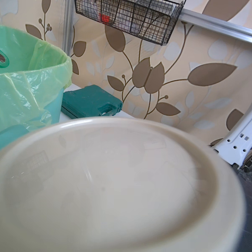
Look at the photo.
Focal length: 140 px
> Tell me the distance from the camera to the spot at pixel (x=97, y=45).
(A) 27.7in
(B) 19.0in
(A) 27.7in
> Distance of the spot at pixel (x=97, y=45) relative to the spot at pixel (x=191, y=44)?
(A) 23.5in
(B) 16.8in
(C) 32.8in
(D) 46.0in
(B) 16.8in
> i need the depth for the spot at pixel (x=21, y=102)
(A) 8.7in
(B) 5.9in
(B) 5.9in
> What is the depth value of the spot at pixel (x=84, y=98)?
(A) 47.7in
(B) 22.3in
(B) 22.3in
> How far into the scene is the spot at pixel (x=227, y=76), counting from the camera?
(A) 23.2in
(B) 11.0in
(A) 23.2in
> Tell me the distance from the camera to the spot at pixel (x=191, y=44).
(A) 6.2in
(B) 22.9in
(C) 44.2in
(D) 11.9in
(B) 22.9in
> Judging from the image, how far is the spot at pixel (x=227, y=76) from the spot at pixel (x=84, y=98)?
(A) 42.6in
(B) 21.9in
(B) 21.9in
> What distance is the spot at pixel (x=220, y=50) from the camera at?
(A) 40.4in
(B) 22.3in
(C) 73.4in
(B) 22.3in
